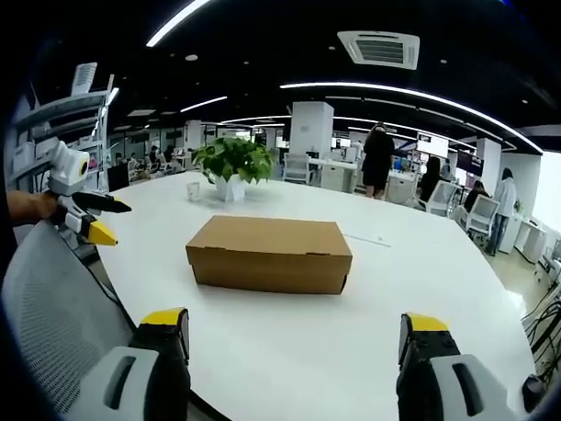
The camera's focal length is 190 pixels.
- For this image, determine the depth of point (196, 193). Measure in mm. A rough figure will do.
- 889 mm
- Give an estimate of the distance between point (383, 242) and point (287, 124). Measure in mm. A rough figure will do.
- 5784 mm
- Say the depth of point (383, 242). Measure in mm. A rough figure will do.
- 547 mm
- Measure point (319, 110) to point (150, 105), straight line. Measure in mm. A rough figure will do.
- 5154 mm
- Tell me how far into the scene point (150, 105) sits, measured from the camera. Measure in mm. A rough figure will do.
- 4172 mm
